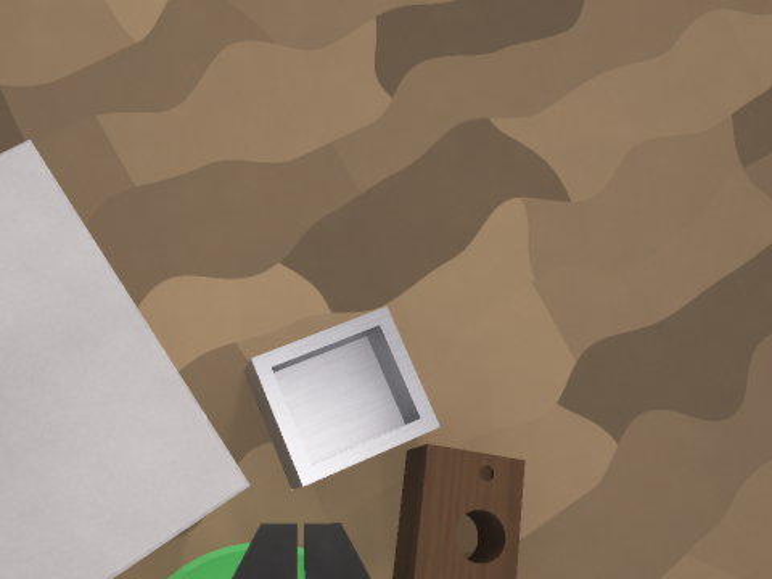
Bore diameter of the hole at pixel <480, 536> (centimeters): 2.5
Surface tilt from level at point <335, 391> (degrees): 0
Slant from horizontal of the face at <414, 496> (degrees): 90
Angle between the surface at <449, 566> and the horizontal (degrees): 0
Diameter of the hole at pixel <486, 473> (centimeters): 0.8
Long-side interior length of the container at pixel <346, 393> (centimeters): 6.0
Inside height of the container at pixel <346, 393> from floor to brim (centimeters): 2.7
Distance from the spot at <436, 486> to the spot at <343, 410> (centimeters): 6.3
